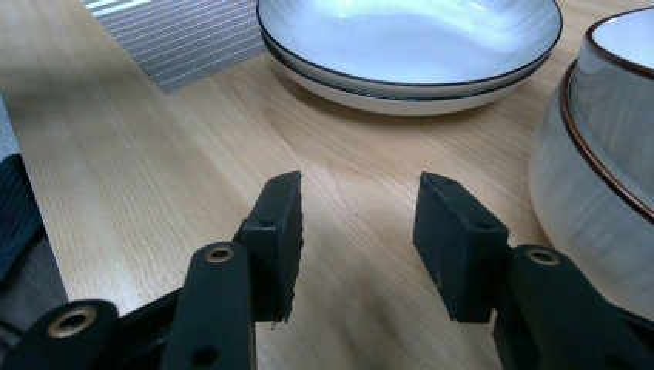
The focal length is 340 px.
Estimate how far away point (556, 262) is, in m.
0.065
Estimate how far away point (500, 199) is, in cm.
15.8
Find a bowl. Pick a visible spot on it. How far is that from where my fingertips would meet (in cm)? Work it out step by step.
Where the fingertips would meet: pixel (353, 204), depth ~ 11.2 cm
Bowl: pixel (412, 48), depth ~ 22.9 cm
Forward = object depth - fingertip depth = 22.9 - 11.2 = 11.7 cm
Right of the fingertips ~ 5.0 cm
Down from the fingertips ~ -10.0 cm
Total distance = sqrt(forward**2 + right**2 + down**2) = sqrt(11.7**2 + 5.0**2 + (-10.0)**2) = 16.2 cm
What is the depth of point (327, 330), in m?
0.123
